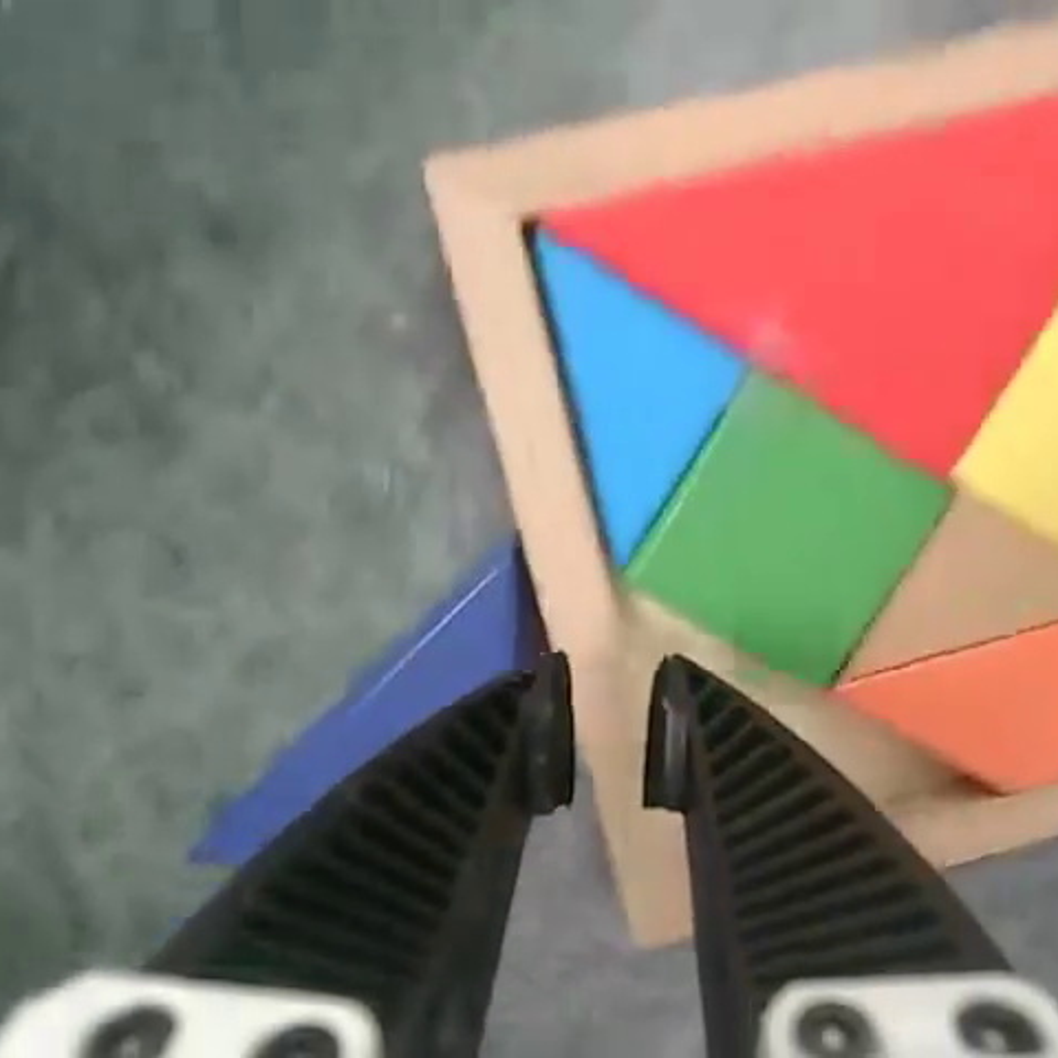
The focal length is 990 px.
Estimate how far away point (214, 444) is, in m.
0.14
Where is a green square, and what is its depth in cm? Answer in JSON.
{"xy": [792, 527], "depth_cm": 14.4}
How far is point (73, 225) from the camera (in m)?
0.13
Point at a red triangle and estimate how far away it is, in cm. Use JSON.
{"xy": [889, 270], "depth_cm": 13.8}
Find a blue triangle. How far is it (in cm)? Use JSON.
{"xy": [651, 380], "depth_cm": 13.7}
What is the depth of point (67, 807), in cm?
14.9
